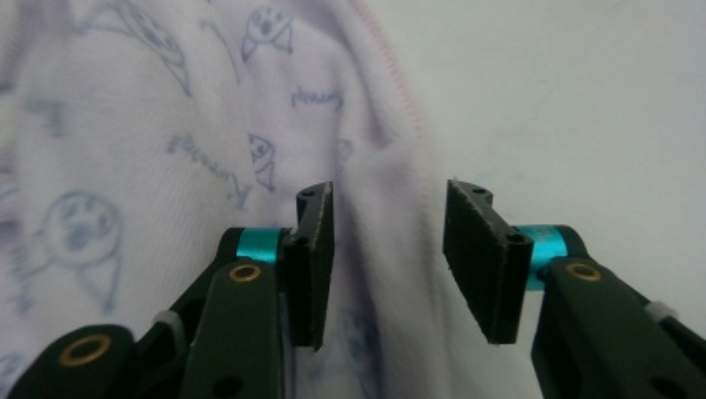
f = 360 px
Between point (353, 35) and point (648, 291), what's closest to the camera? point (648, 291)
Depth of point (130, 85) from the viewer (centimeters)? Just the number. 14.7
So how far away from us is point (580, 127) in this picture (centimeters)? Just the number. 12.6
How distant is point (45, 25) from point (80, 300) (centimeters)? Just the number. 14.6
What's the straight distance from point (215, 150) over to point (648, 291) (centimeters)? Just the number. 14.2
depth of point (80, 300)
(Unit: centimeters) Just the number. 10.2
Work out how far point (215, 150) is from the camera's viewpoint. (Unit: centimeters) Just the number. 12.9
